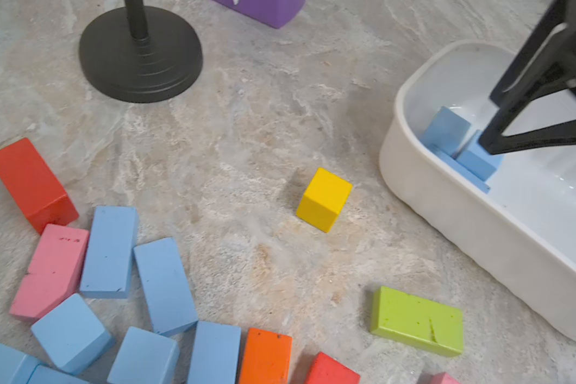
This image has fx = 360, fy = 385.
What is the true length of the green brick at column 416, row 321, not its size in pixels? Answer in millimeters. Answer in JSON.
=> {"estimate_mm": 63}
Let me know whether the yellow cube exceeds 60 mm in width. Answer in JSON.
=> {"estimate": false}
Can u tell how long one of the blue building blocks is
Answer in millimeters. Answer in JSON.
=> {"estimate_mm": 59}
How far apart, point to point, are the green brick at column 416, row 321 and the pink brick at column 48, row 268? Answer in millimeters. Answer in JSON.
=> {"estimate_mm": 240}
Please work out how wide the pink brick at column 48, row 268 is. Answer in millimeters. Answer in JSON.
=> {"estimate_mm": 31}
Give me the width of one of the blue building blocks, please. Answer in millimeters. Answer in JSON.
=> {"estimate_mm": 27}
